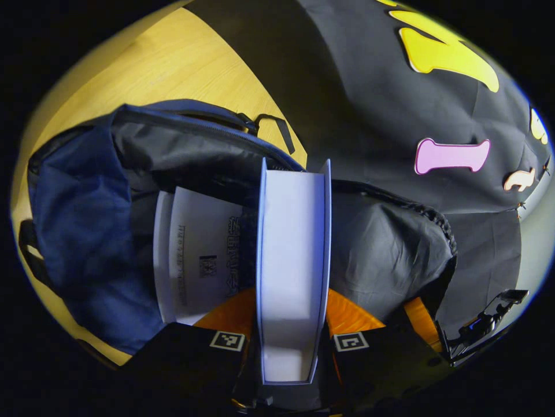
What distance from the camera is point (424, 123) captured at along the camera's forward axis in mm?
274

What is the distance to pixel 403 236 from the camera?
0.146 metres

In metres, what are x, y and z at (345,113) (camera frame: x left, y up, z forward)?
(-0.159, 0.260, 0.366)

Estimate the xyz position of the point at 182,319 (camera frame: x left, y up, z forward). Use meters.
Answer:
(0.094, -0.121, 0.129)

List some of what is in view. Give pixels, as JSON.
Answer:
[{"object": "schoolbag", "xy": [76, 231]}]

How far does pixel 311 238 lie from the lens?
10.4cm

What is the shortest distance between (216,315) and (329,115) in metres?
0.483

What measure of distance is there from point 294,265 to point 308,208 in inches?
1.54

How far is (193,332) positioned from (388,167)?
0.648m

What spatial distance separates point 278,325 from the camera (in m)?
0.093

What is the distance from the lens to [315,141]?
0.532 m

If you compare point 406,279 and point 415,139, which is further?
point 415,139

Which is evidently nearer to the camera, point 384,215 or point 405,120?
point 384,215

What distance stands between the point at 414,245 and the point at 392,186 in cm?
56.4

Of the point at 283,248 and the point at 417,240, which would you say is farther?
the point at 417,240

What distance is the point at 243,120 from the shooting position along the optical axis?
27.1 centimetres

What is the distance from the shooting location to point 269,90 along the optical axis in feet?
1.161

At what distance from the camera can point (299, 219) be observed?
0.107 m
